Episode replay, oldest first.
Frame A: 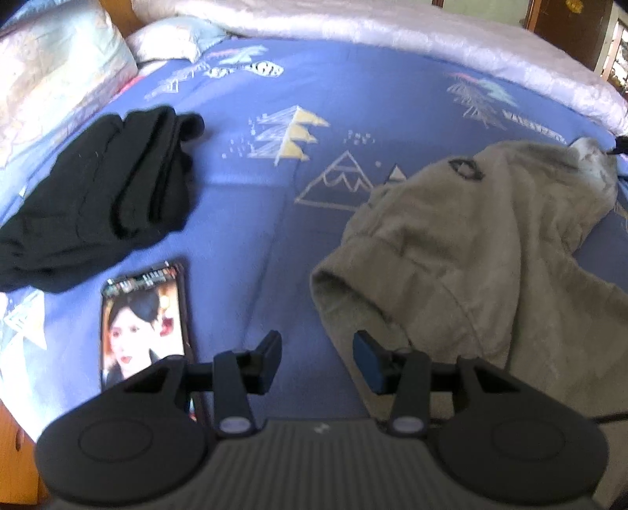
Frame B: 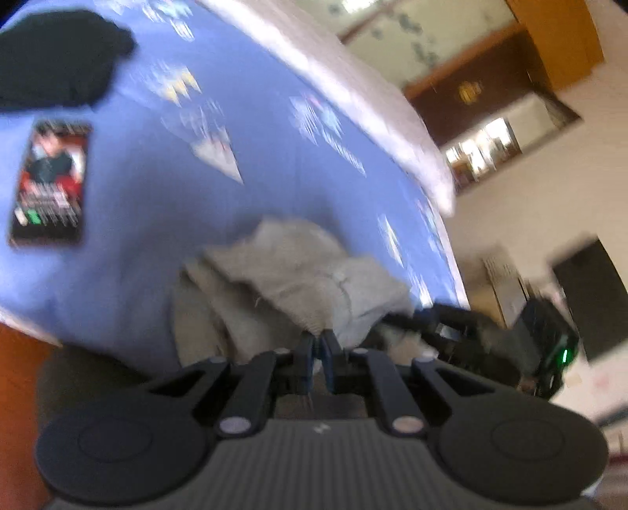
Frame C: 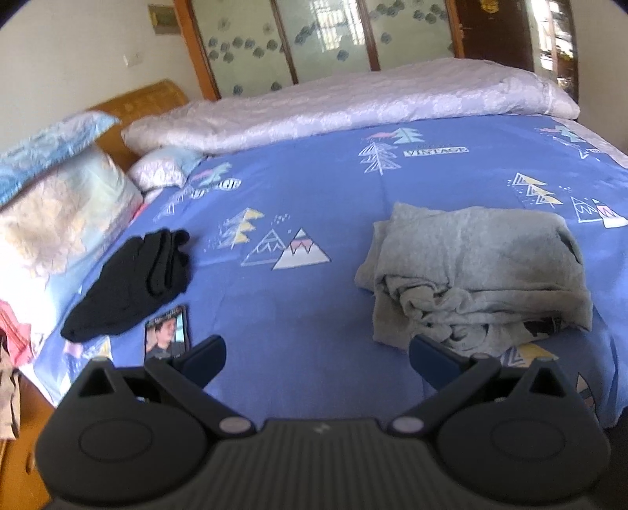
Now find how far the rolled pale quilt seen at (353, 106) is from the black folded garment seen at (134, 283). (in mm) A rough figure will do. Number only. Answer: 860
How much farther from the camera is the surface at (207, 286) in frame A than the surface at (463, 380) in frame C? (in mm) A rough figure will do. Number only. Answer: 132
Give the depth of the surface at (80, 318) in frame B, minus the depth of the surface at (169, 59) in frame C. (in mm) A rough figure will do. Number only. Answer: -1302
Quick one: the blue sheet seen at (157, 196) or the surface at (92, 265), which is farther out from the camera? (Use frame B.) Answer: blue sheet seen at (157, 196)
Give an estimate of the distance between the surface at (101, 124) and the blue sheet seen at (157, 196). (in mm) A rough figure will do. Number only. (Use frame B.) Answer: 129
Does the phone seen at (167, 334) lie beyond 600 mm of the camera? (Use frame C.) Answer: No.
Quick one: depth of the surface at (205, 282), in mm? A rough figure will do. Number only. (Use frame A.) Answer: 209
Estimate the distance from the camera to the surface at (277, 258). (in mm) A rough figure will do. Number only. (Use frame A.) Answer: 225
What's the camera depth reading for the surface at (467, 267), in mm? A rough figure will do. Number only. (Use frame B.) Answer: 2037
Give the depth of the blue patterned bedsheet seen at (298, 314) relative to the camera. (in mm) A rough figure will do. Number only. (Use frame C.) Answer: 363
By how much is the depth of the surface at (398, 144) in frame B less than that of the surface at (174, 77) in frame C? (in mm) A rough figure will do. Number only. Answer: 510
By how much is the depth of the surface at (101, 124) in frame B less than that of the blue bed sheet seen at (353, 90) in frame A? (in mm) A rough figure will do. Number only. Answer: 167
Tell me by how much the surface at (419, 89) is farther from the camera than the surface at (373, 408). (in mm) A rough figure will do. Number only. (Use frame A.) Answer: 275
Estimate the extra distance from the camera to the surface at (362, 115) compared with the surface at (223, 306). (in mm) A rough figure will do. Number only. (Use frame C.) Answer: 462
